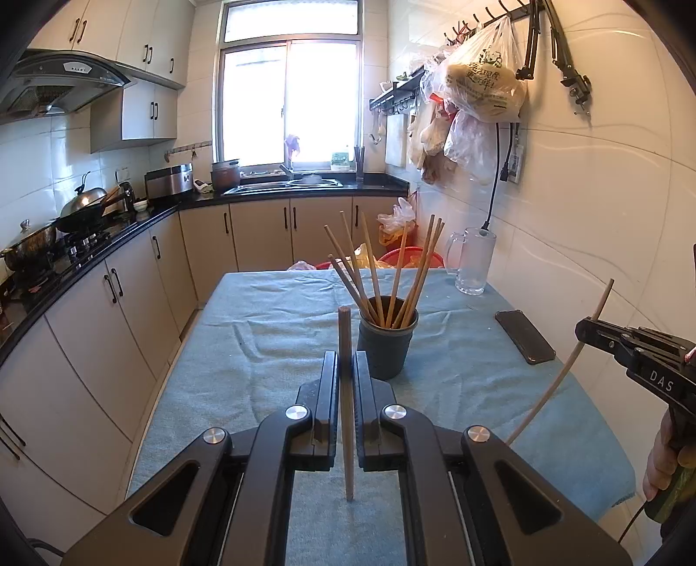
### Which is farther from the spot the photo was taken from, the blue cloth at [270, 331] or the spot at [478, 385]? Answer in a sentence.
As for the blue cloth at [270, 331] and the spot at [478, 385], the farther away is the blue cloth at [270, 331].

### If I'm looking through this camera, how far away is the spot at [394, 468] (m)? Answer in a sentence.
Measured from the camera, the spot at [394, 468] is 0.066 meters away.

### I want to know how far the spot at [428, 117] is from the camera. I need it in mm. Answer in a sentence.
Along the camera's viewing axis, the spot at [428, 117] is 955 millimeters out.

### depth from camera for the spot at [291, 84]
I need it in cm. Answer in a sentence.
The spot at [291, 84] appears at a camera distance of 159.6 centimeters.

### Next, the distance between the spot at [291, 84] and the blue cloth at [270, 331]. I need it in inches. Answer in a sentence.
Taking depth into account, the spot at [291, 84] and the blue cloth at [270, 331] are 80.3 inches apart.

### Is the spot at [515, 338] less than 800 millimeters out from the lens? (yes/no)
yes

